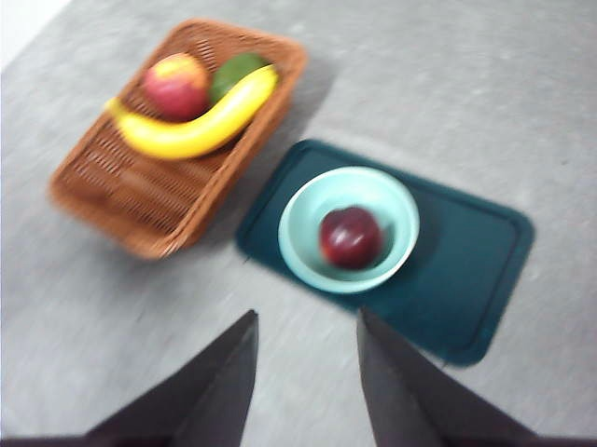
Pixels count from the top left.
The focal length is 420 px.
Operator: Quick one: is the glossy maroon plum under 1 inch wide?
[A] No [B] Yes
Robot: [A]
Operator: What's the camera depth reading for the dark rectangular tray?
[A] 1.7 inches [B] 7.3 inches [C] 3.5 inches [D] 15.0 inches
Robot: [D]
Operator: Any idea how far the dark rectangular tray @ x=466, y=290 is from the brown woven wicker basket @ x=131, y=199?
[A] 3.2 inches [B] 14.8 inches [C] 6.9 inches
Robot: [B]
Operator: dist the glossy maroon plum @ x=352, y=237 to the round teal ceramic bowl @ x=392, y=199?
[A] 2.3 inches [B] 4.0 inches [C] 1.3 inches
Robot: [A]
